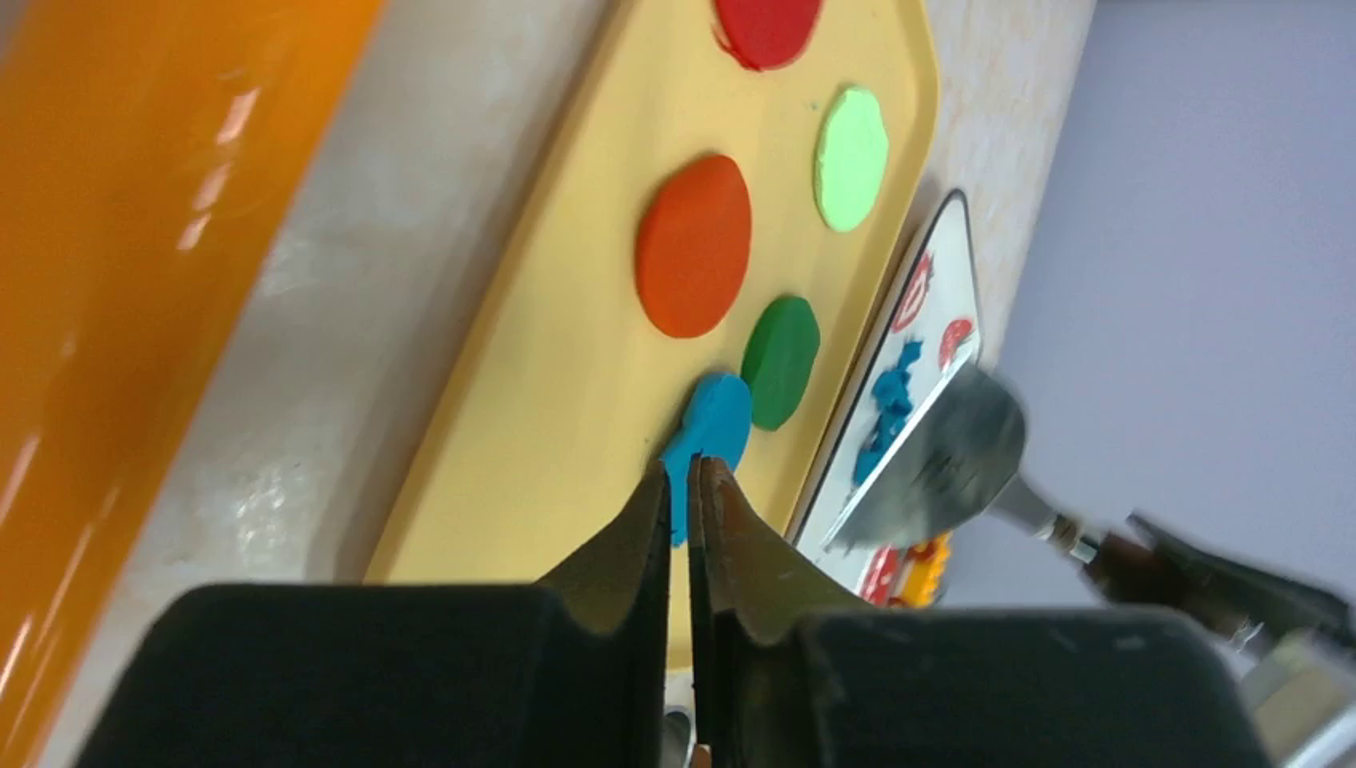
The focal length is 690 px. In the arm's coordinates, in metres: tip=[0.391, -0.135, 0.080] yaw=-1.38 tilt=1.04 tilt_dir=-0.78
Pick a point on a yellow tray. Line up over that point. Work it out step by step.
Yellow tray: at (544, 402)
Spot straight below the gripper: (505, 410)
Offset right in the picture ~ 0.014 m
Offset up in the picture ~ -0.002 m
Picture right, in the arm's axes = (cos(yaw), sin(yaw)) = (cos(-1.38), sin(-1.38)) = (0.190, -0.982)
Picture up, in the arm's axes = (-sin(yaw), cos(yaw)) = (0.982, 0.190)
Move = offset right * picture right + offset up * picture up = 0.014 * (0.190, -0.982) + (-0.002) * (0.982, 0.190) = (0.001, -0.014) m
Goal = tip + move = (0.391, -0.135) + (0.001, -0.014) = (0.392, -0.149) m
Distance to move = sqrt(0.001**2 + (-0.014)**2) = 0.014 m
Lined up already (within 0.02 m)? 0.014 < 0.02, so yes
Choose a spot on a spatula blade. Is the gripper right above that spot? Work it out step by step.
Spatula blade: at (941, 461)
Spot straight below the gripper: (505, 410)
Offset right in the picture ~ 0.146 m
Offset up in the picture ~ -0.052 m
Picture right, in the arm's axes = (cos(yaw), sin(yaw)) = (cos(-1.38), sin(-1.38)) = (0.190, -0.982)
Picture up, in the arm's axes = (-sin(yaw), cos(yaw)) = (0.982, 0.190)
Move = offset right * picture right + offset up * picture up = 0.146 * (0.190, -0.982) + (-0.052) * (0.982, 0.190) = (-0.023, -0.153) m
Goal = tip + move = (0.391, -0.135) + (-0.023, -0.153) = (0.368, -0.288) m
Distance to move = sqrt((-0.023)**2 + (-0.153)**2) = 0.155 m
Lined up (within 0.02 m)? 0.155 >= 0.02, so no
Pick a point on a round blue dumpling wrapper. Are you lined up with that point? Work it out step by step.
Round blue dumpling wrapper: at (718, 420)
Spot straight below the gripper: (505, 410)
Offset right in the picture ~ 0.098 m
Offset up in the picture ~ -0.035 m
Picture right, in the arm's axes = (cos(yaw), sin(yaw)) = (cos(-1.38), sin(-1.38)) = (0.190, -0.982)
Picture up, in the arm's axes = (-sin(yaw), cos(yaw)) = (0.982, 0.190)
Move = offset right * picture right + offset up * picture up = 0.098 * (0.190, -0.982) + (-0.035) * (0.982, 0.190) = (-0.016, -0.103) m
Goal = tip + move = (0.391, -0.135) + (-0.016, -0.103) = (0.375, -0.238) m
Distance to move = sqrt((-0.016)**2 + (-0.103)**2) = 0.104 m
Lined up (within 0.02 m)? 0.104 >= 0.02, so no
